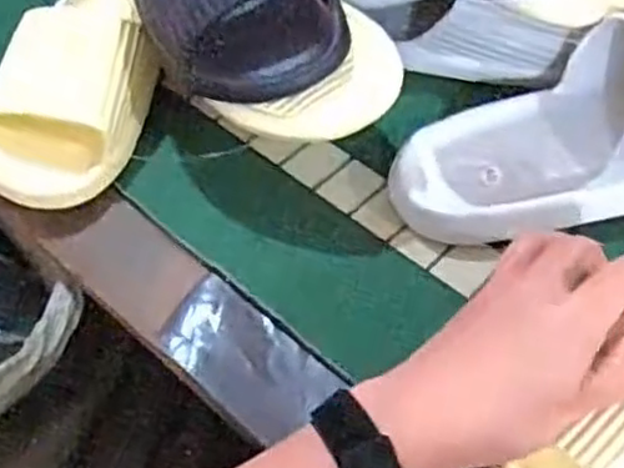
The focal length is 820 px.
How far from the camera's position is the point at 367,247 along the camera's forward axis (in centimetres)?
49.5

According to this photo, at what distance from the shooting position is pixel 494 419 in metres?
0.338

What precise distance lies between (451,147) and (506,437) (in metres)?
0.216

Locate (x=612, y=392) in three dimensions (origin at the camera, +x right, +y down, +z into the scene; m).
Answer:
(0.131, 0.069, 0.360)

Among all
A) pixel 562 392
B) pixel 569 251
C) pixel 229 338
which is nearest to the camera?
pixel 562 392

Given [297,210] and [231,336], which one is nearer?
[231,336]

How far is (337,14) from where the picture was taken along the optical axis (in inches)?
19.08

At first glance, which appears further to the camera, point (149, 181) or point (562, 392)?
point (149, 181)

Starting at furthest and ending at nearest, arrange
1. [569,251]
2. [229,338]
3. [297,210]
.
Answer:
[297,210] → [229,338] → [569,251]

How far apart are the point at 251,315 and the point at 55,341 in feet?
0.407

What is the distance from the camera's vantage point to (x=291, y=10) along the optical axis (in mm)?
482

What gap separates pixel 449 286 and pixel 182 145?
0.666 ft

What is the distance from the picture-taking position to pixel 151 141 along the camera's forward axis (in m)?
0.552

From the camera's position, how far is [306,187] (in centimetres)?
52.3

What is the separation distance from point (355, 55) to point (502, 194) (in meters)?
0.123

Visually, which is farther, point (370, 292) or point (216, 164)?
point (216, 164)

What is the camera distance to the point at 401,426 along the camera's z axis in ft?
1.095

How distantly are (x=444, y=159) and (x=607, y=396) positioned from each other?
19.2 centimetres

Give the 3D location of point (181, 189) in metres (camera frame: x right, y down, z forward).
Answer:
(-0.083, -0.029, 0.524)

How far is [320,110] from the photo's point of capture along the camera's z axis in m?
0.483

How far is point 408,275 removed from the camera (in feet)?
1.581

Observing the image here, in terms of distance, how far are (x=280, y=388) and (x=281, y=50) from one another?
0.196 metres

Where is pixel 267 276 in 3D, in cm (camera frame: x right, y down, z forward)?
(-2.6, 2.5, 47.9)
